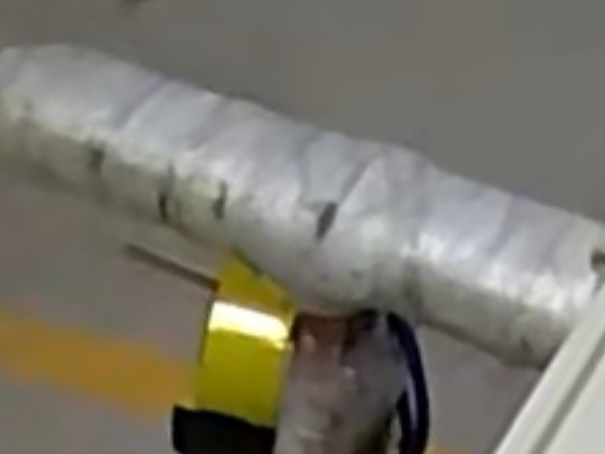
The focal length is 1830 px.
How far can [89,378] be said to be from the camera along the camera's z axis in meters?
2.068

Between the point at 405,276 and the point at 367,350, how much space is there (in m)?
0.096

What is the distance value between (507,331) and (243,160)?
174mm

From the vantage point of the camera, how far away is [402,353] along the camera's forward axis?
1.110 m

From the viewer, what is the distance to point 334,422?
102.3 centimetres

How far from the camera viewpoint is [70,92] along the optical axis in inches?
39.42

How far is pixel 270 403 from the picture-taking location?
1047 mm

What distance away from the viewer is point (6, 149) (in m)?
1.018

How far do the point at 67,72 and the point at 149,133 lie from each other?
6.7cm

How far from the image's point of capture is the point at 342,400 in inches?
40.05

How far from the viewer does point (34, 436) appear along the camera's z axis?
2.063 metres

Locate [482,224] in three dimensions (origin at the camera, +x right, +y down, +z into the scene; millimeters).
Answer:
(92, -1, 937)

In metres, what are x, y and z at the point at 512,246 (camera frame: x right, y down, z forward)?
(0.106, 0.010, 0.919)

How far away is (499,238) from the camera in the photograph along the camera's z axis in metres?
0.926

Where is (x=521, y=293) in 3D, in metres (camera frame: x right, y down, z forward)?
(0.108, 0.033, 0.904)

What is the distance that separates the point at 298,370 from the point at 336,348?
0.080 ft

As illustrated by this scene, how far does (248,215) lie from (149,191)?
62 mm

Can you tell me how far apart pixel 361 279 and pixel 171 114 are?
14.5 cm
